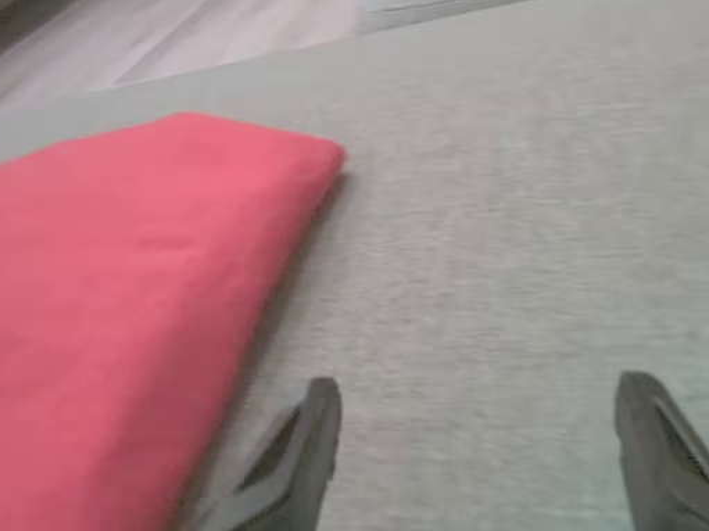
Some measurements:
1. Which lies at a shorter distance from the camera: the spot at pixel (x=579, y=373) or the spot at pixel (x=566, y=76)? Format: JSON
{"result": "spot at pixel (x=579, y=373)"}
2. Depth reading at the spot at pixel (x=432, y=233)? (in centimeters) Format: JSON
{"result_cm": 19.1}
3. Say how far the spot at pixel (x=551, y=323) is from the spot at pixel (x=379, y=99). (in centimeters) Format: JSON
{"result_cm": 15.0}
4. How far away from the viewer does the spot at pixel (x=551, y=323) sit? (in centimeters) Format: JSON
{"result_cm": 15.0}
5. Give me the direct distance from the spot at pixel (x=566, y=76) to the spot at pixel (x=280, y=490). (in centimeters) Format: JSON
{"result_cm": 19.8}
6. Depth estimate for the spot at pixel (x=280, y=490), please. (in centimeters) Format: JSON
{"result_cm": 8.5}
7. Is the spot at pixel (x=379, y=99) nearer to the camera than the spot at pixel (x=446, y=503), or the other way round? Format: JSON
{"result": "spot at pixel (x=446, y=503)"}
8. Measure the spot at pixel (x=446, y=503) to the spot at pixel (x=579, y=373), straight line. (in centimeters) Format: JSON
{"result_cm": 3.9}
